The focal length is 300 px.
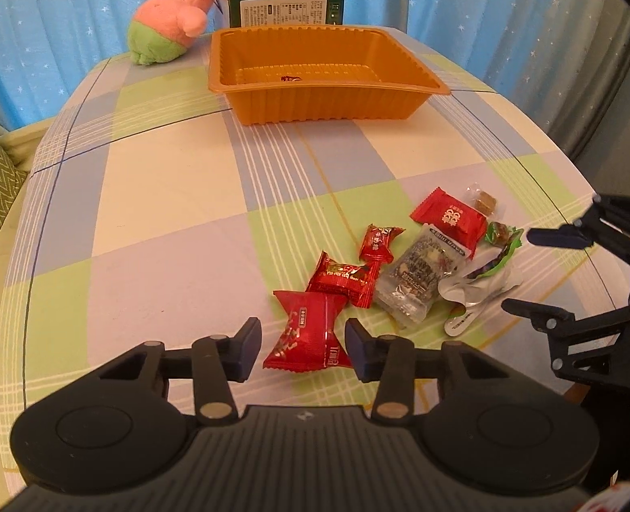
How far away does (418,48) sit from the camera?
0.545 meters

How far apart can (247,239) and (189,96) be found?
26.1 centimetres

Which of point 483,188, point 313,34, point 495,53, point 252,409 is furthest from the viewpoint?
point 495,53

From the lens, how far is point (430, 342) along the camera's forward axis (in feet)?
0.647

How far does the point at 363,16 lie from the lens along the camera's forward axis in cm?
66.6

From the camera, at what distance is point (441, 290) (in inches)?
7.46

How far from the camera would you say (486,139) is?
0.351m

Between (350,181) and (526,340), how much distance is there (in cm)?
21.5

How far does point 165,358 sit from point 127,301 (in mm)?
141

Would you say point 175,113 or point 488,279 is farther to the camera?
point 175,113

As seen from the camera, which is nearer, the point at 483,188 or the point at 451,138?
the point at 483,188

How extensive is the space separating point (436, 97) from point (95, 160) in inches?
19.04

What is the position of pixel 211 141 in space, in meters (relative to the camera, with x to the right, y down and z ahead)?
(-0.111, -0.123, 0.294)

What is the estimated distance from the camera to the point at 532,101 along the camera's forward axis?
2.756 ft

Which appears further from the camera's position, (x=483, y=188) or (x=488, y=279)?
(x=483, y=188)

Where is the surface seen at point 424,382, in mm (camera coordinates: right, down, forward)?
(73, 84, 180)

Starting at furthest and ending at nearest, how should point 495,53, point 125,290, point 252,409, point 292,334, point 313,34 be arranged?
1. point 495,53
2. point 313,34
3. point 125,290
4. point 292,334
5. point 252,409

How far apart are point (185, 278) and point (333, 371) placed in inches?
4.90

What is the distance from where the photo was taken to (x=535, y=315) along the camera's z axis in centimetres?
16.3

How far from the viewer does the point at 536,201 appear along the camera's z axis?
11.59 inches

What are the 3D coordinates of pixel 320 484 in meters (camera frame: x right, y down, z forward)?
(0.001, 0.039, 0.041)

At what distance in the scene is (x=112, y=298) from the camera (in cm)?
19.2

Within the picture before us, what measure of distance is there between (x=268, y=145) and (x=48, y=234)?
9.93 inches
